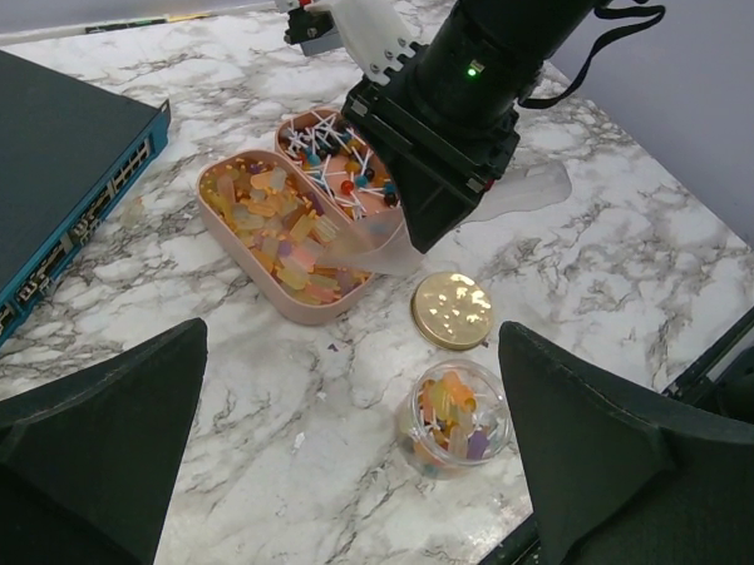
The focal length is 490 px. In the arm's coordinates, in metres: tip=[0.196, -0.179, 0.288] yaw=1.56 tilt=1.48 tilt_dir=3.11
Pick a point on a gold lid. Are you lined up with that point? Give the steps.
Gold lid: pixel (452, 308)
Where the gripper would land, going straight down: (283, 497)
Offset right in the picture ≈ 0.147 m
Offset up in the picture ≈ 0.177 m
Picture right, in the arm's axes = (cos(yaw), sin(yaw)) = (cos(1.56), sin(1.56)) = (0.011, 1.000)
Picture up, in the arm's axes = (-sin(yaw), cos(yaw)) = (-1.000, 0.011)
Move = offset right × picture right + offset up × picture up = 0.147 × (0.011, 1.000) + 0.177 × (-1.000, 0.011) = (-0.175, 0.149) m
New position = tip + move = (0.196, -0.179) + (-0.175, 0.149) = (0.021, -0.030) m
Distance to move = √((-0.175)² + 0.149²) = 0.230 m
Lined up (within 0.02 m)? 0.230 ≥ 0.02, so no
